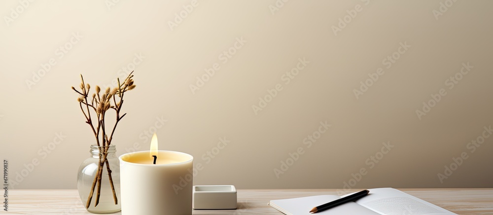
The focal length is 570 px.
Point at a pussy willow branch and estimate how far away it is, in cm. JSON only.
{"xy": [102, 127], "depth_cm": 85.7}
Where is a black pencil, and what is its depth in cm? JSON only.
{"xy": [340, 201], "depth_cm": 86.7}
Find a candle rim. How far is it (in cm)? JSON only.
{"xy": [149, 151], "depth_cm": 82.0}
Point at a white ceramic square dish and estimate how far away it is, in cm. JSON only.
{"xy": [214, 197], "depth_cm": 87.9}
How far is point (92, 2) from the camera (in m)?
1.10
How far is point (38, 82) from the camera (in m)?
1.10
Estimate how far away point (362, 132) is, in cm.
118.3
